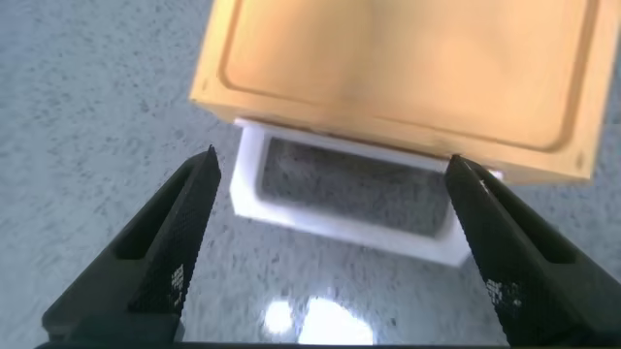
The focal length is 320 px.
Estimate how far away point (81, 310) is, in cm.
6.6
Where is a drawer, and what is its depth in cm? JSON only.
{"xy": [437, 78], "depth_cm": 15.2}
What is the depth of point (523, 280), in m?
0.08
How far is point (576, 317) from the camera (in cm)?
6.3
